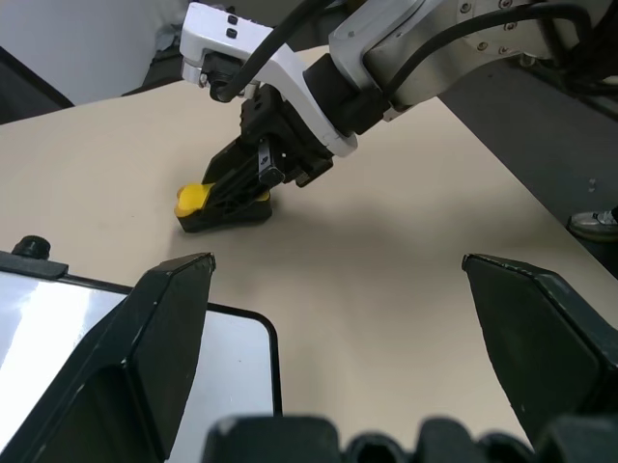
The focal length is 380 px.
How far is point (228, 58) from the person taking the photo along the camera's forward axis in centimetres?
20.4

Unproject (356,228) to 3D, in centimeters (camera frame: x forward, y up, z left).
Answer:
(26.8, 0.4, -3.4)

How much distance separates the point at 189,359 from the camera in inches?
3.28

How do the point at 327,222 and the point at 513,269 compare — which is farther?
the point at 327,222

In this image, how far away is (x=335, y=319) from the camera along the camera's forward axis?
0.22m

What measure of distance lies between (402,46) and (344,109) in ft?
0.14

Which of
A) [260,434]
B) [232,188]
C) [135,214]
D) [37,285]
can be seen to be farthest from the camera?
[135,214]

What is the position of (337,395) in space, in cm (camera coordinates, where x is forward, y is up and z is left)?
(19.1, -8.2, -1.4)

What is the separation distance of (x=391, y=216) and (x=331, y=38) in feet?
0.41

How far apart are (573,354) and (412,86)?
0.18 m

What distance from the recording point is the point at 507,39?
0.639ft

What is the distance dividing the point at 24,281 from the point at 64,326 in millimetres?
27

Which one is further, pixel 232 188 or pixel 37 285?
pixel 232 188

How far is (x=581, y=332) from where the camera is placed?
0.205ft

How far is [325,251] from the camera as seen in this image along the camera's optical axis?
0.848 feet

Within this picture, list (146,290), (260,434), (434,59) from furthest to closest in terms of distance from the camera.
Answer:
(434,59)
(146,290)
(260,434)

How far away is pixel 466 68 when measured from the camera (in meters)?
0.21

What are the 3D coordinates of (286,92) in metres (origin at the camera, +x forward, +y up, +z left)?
(0.208, 0.078, 0.012)

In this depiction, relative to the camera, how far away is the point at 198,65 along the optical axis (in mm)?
205

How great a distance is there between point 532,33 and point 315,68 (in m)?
0.11

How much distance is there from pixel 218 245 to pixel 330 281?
0.09 meters

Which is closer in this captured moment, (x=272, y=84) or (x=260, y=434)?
(x=260, y=434)

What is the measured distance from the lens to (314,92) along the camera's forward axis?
0.21m
